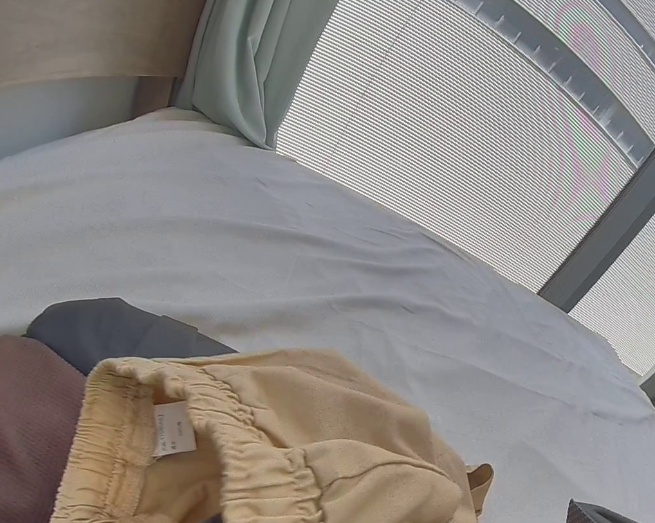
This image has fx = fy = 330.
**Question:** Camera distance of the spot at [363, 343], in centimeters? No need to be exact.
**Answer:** 39

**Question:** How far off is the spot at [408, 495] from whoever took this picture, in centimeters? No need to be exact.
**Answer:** 9

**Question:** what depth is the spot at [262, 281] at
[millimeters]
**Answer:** 407

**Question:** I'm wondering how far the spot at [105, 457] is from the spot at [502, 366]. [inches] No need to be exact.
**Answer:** 22

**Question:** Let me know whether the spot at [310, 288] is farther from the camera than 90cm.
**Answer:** no

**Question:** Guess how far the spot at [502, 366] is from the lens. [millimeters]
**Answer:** 499

